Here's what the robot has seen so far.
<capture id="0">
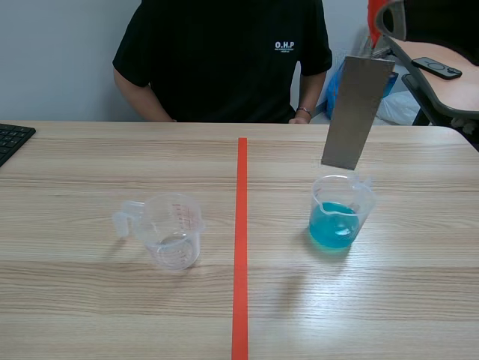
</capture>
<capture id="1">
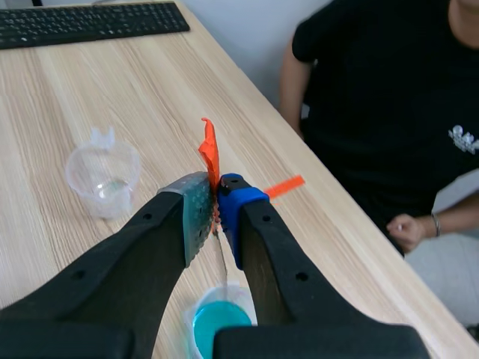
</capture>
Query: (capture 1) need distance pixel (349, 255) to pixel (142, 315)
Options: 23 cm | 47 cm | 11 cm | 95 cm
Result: 47 cm
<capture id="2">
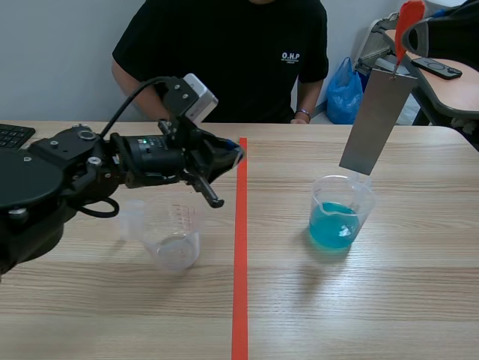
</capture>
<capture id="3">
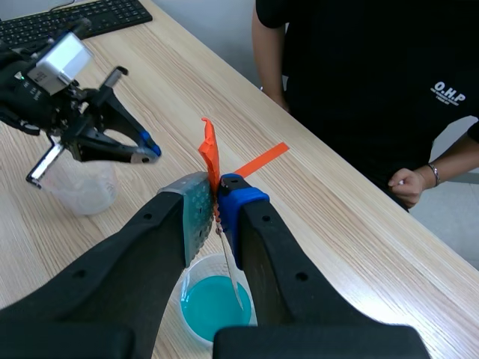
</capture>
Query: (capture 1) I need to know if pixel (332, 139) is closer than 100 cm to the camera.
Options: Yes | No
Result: Yes
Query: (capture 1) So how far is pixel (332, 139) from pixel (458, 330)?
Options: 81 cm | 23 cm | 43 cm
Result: 43 cm
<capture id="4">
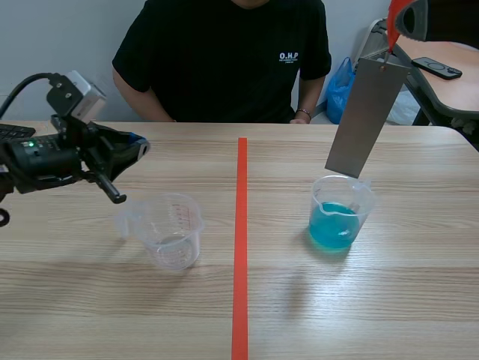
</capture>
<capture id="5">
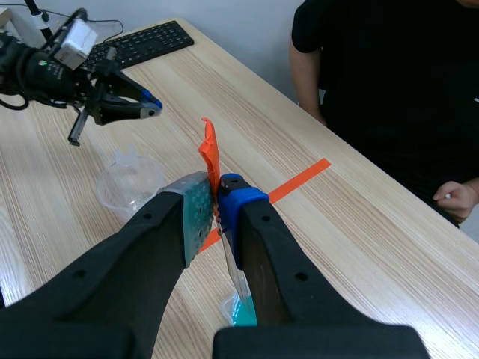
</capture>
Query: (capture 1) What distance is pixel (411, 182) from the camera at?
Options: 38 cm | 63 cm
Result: 63 cm
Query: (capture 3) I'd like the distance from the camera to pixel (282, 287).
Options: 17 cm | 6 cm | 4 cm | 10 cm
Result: 6 cm
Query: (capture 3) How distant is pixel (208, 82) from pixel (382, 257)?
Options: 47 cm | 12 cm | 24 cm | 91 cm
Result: 47 cm
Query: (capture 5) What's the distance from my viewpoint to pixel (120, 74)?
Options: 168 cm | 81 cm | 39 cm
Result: 39 cm
